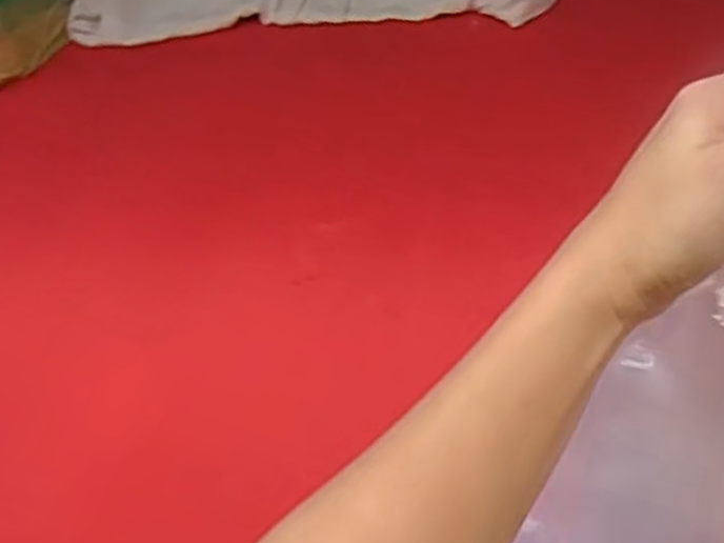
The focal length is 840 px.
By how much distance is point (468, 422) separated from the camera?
0.284 meters

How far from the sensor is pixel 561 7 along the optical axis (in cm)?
81.5

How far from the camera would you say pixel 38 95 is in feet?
2.850

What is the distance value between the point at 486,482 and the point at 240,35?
68.6 centimetres

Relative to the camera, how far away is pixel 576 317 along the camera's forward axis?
0.286 metres

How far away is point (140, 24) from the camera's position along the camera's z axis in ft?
2.939

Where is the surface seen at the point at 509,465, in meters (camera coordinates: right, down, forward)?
(0.051, 0.066, 0.284)

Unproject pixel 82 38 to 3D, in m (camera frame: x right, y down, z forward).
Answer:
(-0.277, -0.237, 0.903)

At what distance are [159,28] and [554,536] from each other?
691 mm

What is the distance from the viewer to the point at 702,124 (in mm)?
274

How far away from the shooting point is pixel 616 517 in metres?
0.364

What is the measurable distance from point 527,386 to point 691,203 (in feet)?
0.275

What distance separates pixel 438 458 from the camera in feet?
0.925

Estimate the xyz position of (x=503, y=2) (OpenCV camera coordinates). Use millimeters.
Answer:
(139, -262, 800)

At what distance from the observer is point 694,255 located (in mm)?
270

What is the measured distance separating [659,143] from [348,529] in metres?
0.168
